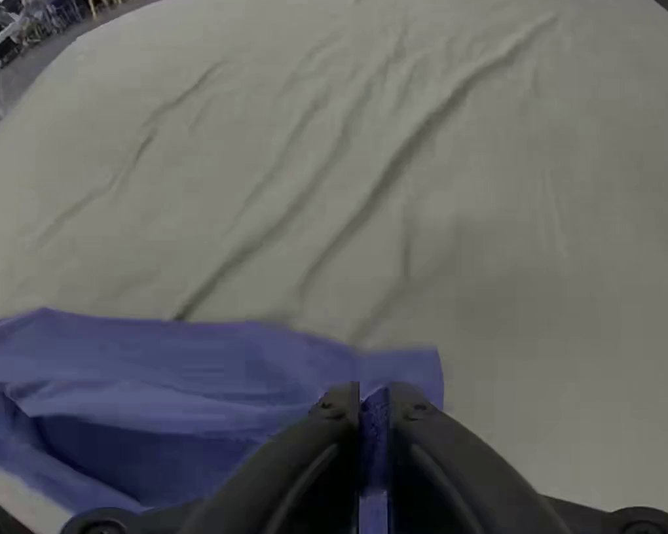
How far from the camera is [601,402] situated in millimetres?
211

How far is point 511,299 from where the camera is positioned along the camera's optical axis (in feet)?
0.876

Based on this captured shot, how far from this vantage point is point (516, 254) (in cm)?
28.4

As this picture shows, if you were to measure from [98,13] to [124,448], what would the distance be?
6324 millimetres

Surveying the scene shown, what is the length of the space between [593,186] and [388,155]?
211 mm

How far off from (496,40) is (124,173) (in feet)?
1.892

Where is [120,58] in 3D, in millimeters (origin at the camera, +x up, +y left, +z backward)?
(518, 569, -765)

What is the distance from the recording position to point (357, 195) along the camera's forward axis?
1.145 ft

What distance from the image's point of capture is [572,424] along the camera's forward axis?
0.211 meters

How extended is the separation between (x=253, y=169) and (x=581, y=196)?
344 mm

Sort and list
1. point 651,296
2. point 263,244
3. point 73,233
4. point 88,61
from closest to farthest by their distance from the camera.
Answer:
point 651,296 < point 263,244 < point 73,233 < point 88,61

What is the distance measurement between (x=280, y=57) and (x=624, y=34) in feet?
1.983

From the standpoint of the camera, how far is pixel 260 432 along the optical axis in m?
0.180

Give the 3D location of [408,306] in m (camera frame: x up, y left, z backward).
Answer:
(-0.031, -0.057, -0.284)

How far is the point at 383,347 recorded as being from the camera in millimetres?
272

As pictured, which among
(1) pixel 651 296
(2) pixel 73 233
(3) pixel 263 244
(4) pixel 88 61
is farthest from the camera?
(4) pixel 88 61

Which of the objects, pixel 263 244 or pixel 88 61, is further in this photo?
pixel 88 61

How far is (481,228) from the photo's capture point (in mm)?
303

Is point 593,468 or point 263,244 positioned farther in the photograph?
point 263,244

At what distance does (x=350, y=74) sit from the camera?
46.3cm

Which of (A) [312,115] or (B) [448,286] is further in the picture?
(A) [312,115]

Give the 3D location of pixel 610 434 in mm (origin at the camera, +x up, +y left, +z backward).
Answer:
(-124, -189, -197)

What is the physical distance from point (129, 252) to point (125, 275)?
29mm
